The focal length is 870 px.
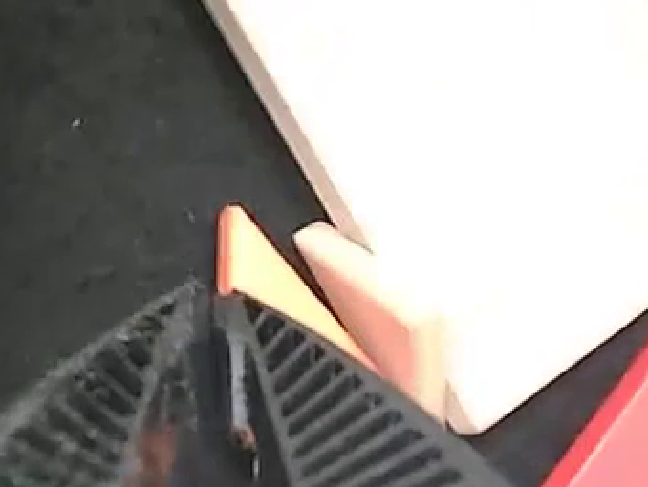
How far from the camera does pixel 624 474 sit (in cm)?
17.9

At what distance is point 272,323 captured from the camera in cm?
12.3

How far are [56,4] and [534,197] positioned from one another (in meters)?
0.106

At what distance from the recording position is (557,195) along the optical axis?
19.2cm

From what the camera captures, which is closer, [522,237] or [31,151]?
[31,151]

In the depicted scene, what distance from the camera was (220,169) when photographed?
164 mm

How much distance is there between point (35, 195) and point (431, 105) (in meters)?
0.084

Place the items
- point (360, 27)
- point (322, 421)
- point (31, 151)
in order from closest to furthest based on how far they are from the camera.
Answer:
point (322, 421), point (31, 151), point (360, 27)

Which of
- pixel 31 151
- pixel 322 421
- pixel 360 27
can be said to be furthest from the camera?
pixel 360 27

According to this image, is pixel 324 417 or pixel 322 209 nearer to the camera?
pixel 324 417

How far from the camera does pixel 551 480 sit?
178 mm

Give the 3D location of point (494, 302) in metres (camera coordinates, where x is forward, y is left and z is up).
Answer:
(0.180, -0.035, -0.012)

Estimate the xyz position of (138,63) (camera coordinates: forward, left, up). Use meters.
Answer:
(0.162, 0.035, 0.034)

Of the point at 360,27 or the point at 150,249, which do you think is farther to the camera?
the point at 360,27

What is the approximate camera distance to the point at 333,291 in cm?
16.2

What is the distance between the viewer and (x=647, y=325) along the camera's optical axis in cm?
19.6

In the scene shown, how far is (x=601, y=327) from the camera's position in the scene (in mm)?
183

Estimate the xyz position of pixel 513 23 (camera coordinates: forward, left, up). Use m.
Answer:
(0.197, -0.043, 0.050)

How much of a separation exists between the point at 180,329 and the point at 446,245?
0.076m

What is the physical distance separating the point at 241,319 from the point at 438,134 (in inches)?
3.07

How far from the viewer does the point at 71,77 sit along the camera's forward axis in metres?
0.157

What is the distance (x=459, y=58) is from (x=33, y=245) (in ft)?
0.325

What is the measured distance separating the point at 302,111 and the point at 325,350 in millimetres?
66
